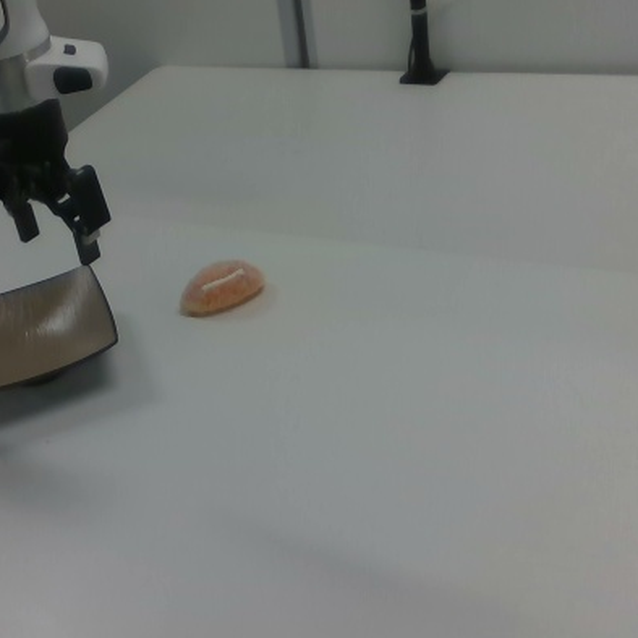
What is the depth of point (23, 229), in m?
1.00
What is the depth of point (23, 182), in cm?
93.7
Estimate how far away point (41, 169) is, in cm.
90.5
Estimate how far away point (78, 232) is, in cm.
91.9
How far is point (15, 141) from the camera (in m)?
0.88
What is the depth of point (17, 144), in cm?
87.7
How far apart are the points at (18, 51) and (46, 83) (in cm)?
3.6
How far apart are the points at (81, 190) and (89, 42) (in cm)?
13.3
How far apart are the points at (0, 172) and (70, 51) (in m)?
0.17
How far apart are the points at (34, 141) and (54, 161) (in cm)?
2.8
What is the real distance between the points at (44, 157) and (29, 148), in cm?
1.7
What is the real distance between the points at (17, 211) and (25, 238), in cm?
3.2
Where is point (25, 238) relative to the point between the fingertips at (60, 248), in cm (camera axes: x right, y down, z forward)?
-3.9, -1.0, 1.9
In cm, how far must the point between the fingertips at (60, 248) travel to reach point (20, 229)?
4.8
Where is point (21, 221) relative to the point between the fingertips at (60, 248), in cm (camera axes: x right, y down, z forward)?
-4.1, -2.8, 1.0
